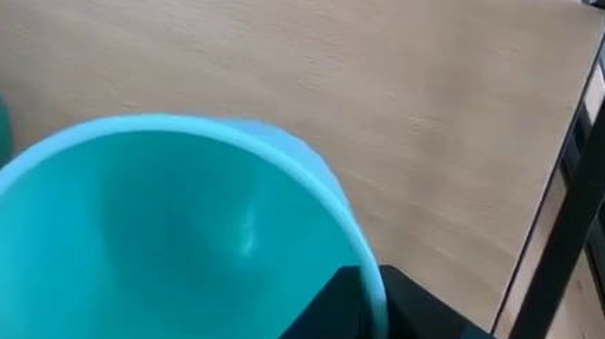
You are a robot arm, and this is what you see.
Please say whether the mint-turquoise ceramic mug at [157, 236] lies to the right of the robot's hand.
No
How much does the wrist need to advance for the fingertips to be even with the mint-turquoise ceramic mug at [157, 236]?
About 4 centimeters
